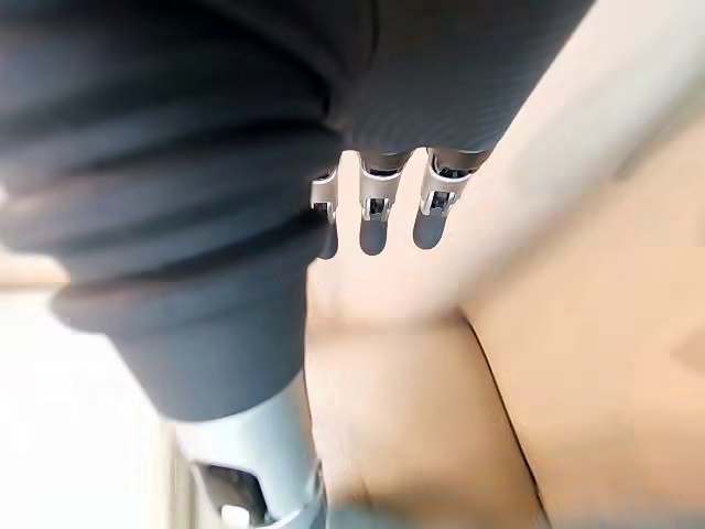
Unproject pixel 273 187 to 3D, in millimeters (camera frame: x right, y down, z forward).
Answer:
(-11, -14, 51)

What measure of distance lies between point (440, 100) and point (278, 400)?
0.224ft

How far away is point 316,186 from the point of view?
139mm

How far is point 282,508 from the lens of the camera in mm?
70

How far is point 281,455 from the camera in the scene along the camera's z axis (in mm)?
68

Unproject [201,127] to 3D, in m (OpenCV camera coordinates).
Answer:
(-0.018, -0.019, 0.041)

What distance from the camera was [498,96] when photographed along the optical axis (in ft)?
0.228

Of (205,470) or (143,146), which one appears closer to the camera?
(143,146)

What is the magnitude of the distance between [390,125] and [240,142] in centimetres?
4.0

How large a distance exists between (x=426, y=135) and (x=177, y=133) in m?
0.056

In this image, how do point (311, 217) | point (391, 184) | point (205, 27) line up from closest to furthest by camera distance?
point (205, 27) → point (311, 217) → point (391, 184)

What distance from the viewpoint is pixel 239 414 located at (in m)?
0.061

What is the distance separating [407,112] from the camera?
7.0 centimetres

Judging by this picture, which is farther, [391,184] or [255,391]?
[391,184]

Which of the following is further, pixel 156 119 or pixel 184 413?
pixel 184 413

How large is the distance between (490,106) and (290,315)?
6.1cm

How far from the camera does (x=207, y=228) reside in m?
0.048

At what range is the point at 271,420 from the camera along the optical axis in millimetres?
64

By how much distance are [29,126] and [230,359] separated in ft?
0.132

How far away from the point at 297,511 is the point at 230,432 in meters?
0.027

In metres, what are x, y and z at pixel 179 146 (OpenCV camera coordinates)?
(-0.020, -0.016, 0.041)

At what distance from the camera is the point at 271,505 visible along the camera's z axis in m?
0.069

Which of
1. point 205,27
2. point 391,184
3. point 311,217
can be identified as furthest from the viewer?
point 391,184
